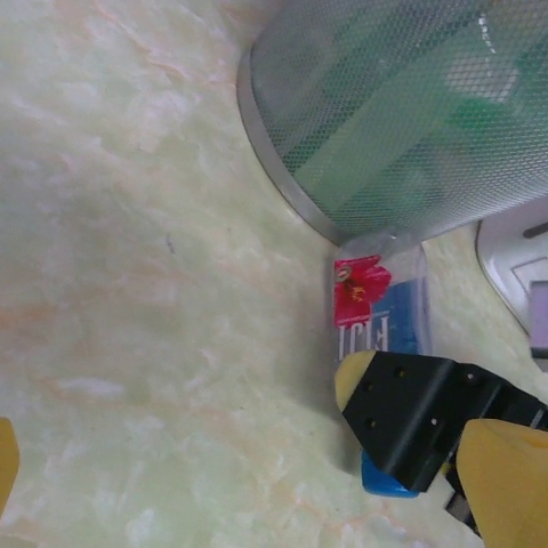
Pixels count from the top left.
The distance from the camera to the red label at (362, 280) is 28 centimeters.
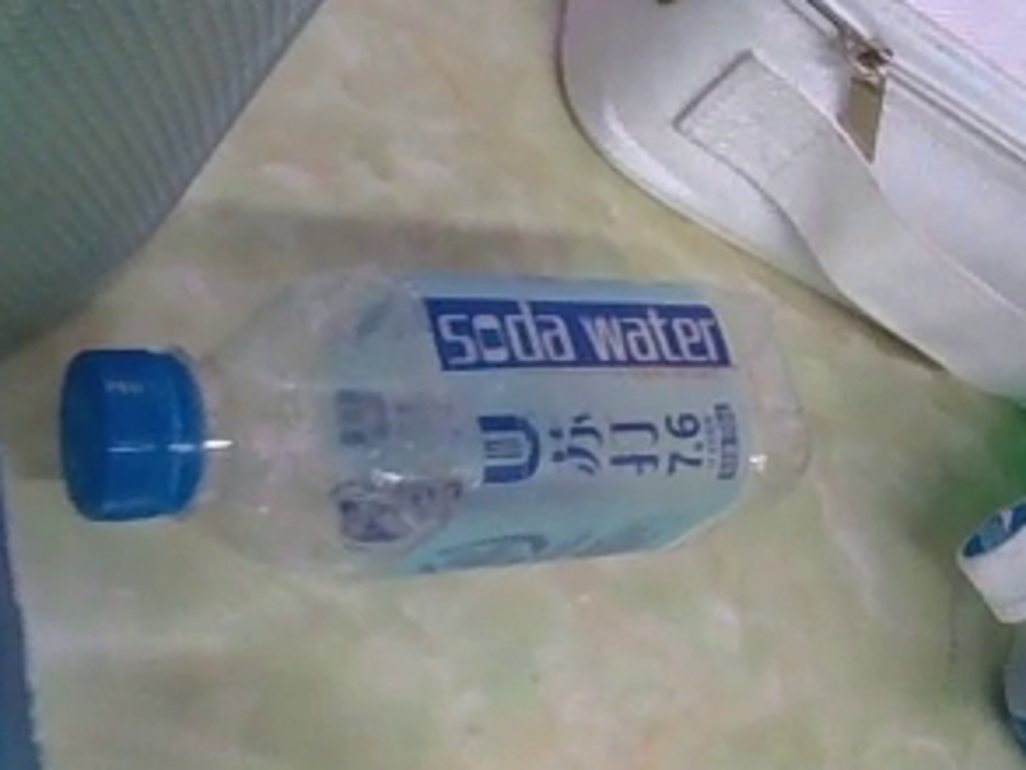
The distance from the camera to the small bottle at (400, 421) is 26 centimeters.
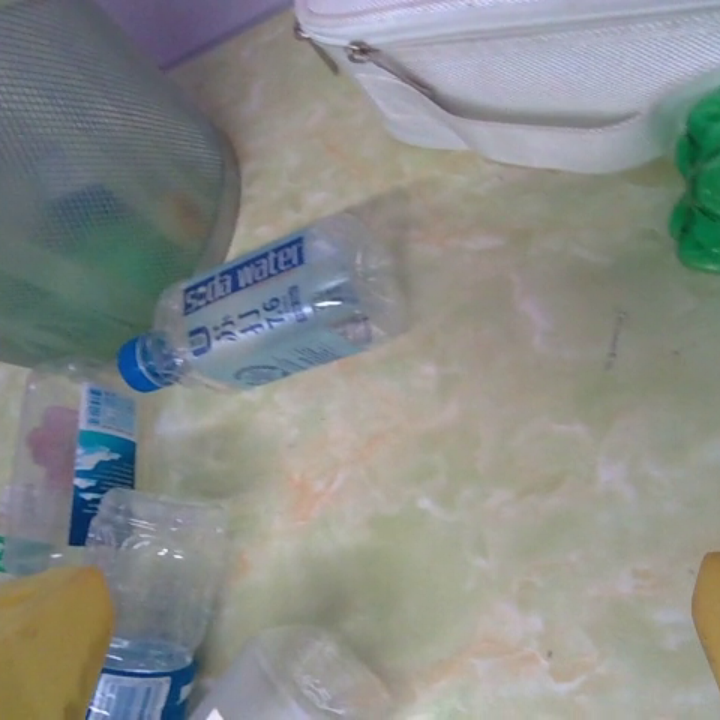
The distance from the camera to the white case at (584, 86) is 22 centimeters.
